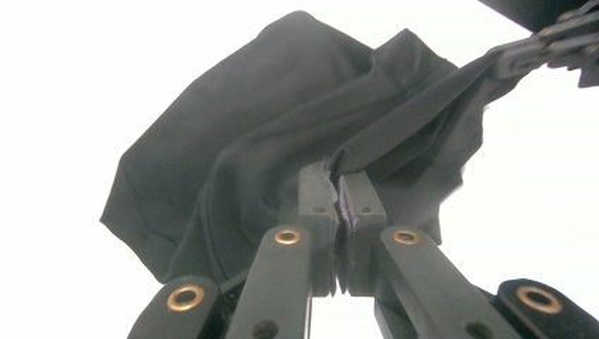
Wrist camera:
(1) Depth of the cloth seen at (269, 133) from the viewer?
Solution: Somewhere near 0.195 metres.
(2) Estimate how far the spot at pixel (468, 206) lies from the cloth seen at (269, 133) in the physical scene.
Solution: It's about 0.159 metres.
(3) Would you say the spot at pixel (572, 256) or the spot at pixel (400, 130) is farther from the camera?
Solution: The spot at pixel (572, 256) lies farther out.
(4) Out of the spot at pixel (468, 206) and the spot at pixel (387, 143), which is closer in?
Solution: I'd say the spot at pixel (387, 143).
